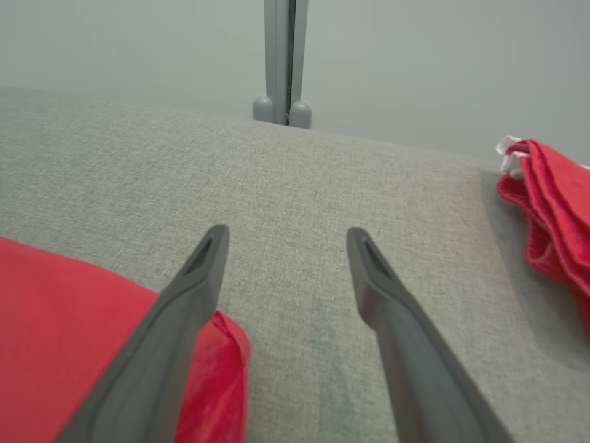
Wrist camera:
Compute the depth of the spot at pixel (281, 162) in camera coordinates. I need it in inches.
9.2 in.
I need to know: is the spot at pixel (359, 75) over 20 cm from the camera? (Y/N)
Y.
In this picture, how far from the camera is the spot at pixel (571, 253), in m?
0.136 m.
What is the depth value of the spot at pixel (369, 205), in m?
0.204 m.
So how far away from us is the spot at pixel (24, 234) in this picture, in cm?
16.6 cm.
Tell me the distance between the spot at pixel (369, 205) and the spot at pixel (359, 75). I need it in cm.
37.3 cm.
